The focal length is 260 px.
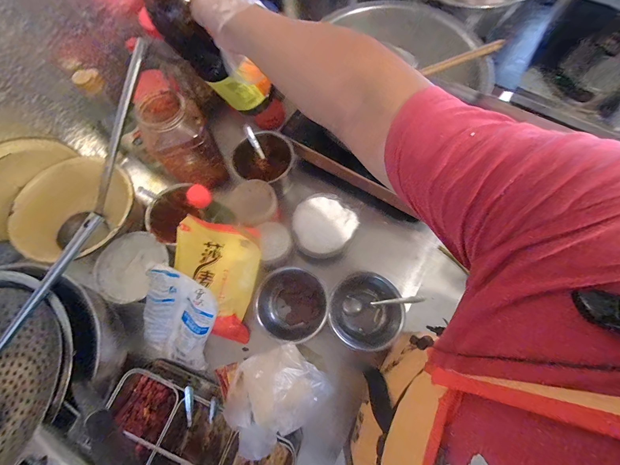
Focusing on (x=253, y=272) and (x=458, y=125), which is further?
(x=253, y=272)

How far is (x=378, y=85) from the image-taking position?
0.24 meters

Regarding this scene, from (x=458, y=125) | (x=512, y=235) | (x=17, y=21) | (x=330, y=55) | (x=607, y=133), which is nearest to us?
(x=512, y=235)

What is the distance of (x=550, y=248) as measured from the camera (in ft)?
0.49

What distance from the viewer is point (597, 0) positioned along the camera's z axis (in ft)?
2.94

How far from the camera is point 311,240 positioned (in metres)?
0.58

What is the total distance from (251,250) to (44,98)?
487mm

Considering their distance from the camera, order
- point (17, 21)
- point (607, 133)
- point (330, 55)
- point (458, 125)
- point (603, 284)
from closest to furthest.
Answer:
point (603, 284), point (458, 125), point (330, 55), point (17, 21), point (607, 133)

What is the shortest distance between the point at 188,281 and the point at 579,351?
438 millimetres

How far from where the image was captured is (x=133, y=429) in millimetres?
444

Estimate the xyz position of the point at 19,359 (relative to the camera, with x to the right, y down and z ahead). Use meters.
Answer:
(-0.461, 0.202, 0.417)

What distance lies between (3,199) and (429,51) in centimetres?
90.4

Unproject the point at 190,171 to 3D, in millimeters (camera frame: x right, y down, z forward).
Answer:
(-256, -131, 563)

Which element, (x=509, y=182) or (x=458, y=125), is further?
(x=458, y=125)

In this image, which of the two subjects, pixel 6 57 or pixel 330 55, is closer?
pixel 330 55

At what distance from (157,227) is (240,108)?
300 mm

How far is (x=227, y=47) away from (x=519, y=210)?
38.6cm

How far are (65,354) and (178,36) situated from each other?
48.2 centimetres

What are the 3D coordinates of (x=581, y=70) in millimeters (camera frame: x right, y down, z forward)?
(1188, -707, 1150)

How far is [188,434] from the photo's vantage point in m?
0.46

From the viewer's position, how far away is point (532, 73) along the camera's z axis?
1.26 meters

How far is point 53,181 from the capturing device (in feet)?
1.79

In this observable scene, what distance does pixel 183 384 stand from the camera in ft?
1.65
